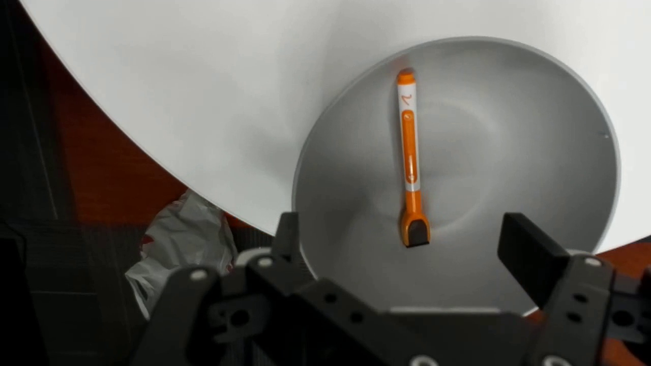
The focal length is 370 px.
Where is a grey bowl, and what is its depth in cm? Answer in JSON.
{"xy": [519, 151], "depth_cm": 24.2}
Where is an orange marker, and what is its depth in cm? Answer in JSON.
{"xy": [414, 225], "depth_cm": 23.5}
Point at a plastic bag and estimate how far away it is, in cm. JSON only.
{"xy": [188, 237], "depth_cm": 92.7}
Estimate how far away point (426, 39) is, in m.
0.234
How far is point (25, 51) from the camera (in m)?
0.936
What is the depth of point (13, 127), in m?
1.002
